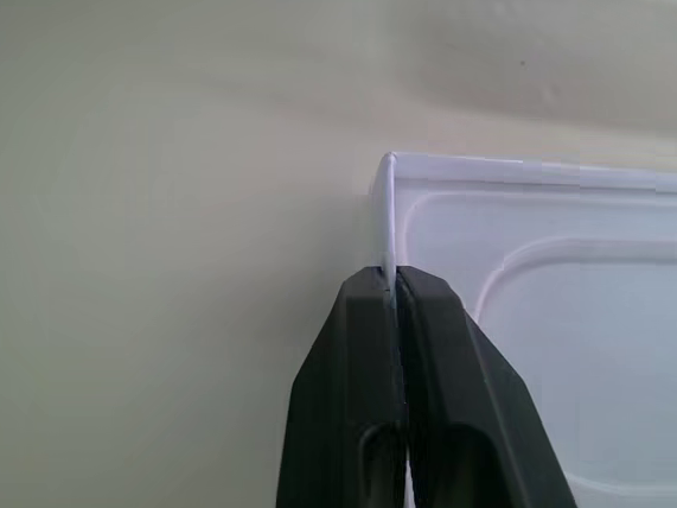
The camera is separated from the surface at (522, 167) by 11.9 centimetres.
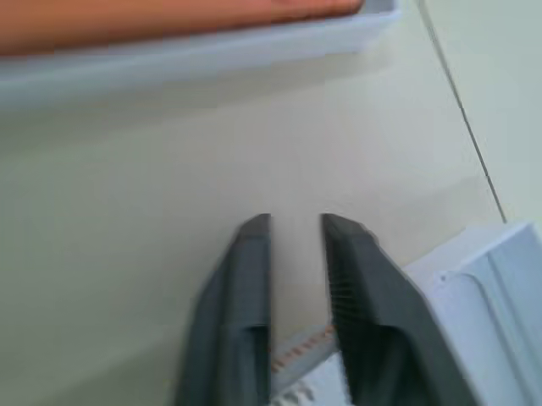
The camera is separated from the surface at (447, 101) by 15.5 centimetres.
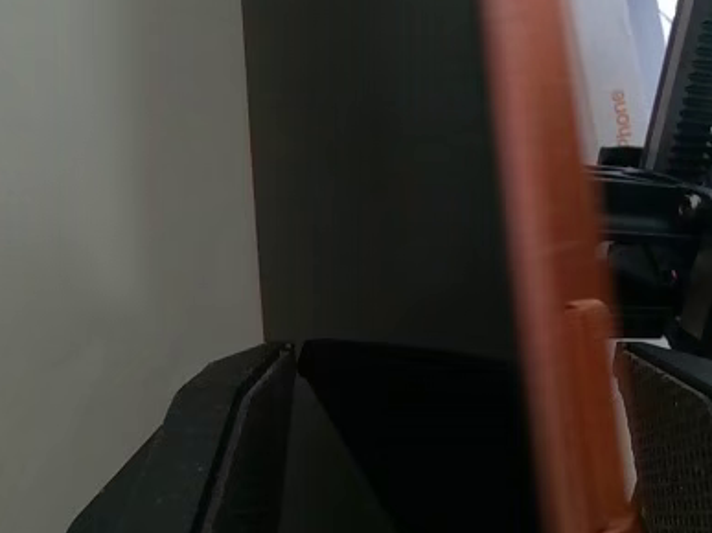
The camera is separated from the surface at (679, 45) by 15.6 centimetres.
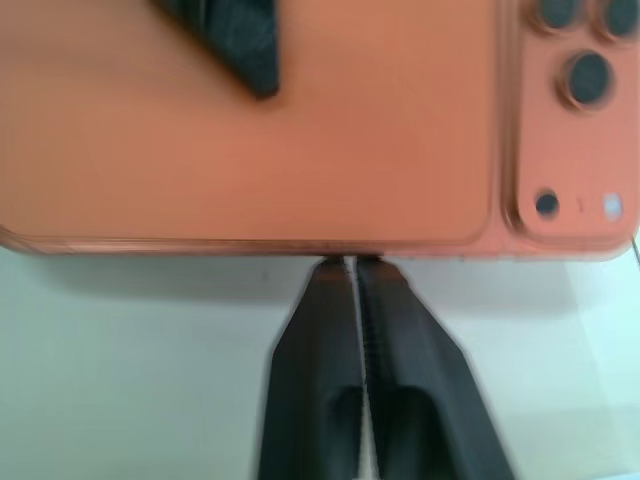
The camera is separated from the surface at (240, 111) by 8.2 centimetres.
